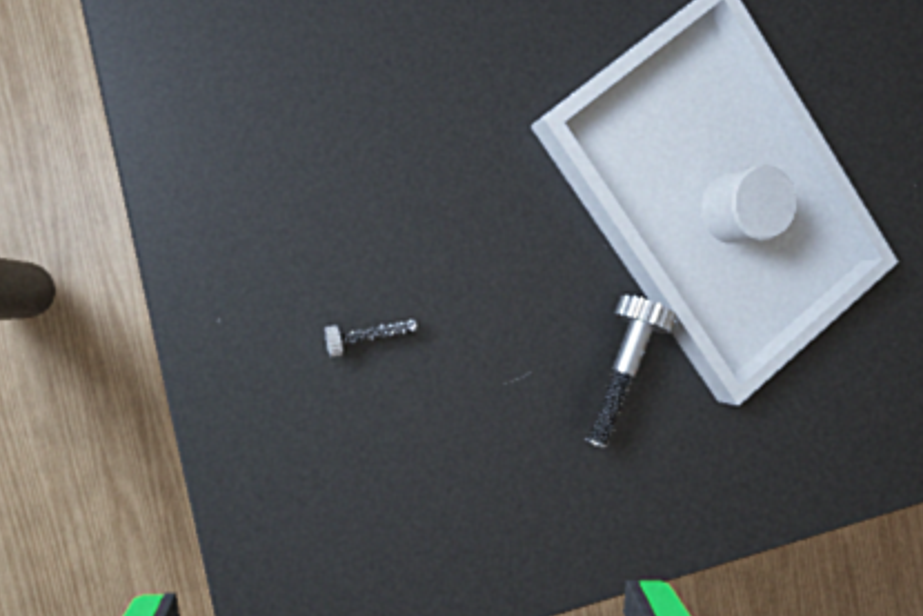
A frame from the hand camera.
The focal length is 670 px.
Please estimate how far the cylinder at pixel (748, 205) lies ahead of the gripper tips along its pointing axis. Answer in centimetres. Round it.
Roughly 24 centimetres ahead of the tips.
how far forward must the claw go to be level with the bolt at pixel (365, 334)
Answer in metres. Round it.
0.21 metres forward.
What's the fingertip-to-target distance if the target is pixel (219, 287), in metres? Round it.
Distance is 0.23 metres.
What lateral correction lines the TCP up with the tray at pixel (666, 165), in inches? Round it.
Should be 6 inches to the right.
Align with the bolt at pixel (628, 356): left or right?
My answer: right.
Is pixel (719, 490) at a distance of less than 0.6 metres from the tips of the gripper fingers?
yes
